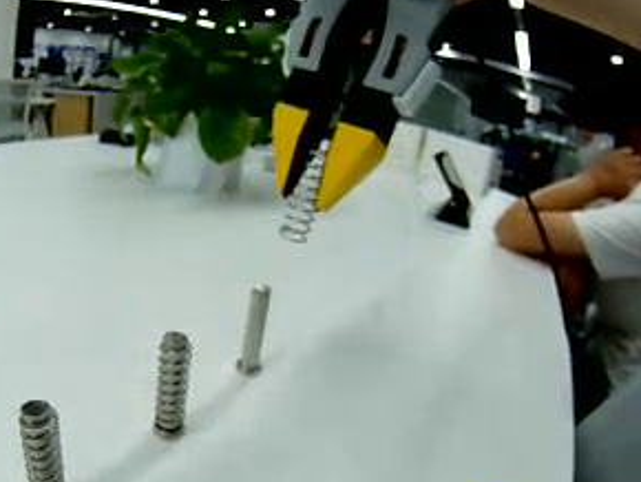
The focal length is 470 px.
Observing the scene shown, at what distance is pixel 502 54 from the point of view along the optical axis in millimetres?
5546

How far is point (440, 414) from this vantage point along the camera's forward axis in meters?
0.297

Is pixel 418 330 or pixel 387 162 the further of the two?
pixel 387 162

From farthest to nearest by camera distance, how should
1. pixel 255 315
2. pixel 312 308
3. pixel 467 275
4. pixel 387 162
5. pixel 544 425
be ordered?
1. pixel 387 162
2. pixel 467 275
3. pixel 312 308
4. pixel 544 425
5. pixel 255 315

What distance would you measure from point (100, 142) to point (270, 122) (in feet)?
1.994

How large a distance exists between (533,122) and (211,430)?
223.03 inches

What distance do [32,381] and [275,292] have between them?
0.234m

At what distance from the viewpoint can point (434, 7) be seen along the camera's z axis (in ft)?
0.718

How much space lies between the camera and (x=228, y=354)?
309mm

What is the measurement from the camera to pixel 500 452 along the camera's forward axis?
26.9cm

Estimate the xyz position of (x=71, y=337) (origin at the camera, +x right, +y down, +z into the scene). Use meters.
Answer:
(-0.168, 0.064, 0.283)

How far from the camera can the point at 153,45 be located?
0.686m

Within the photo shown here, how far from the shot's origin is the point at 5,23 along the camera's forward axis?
399.3 cm

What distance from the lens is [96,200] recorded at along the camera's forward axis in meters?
0.593

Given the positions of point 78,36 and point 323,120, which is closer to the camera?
point 323,120

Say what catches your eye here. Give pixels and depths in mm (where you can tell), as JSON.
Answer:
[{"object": "seated person", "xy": [615, 237]}, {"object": "bare pin", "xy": [253, 328], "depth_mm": 286}]

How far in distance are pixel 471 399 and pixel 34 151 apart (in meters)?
0.995

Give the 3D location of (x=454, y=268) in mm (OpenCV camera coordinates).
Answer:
(182, 33, 618)
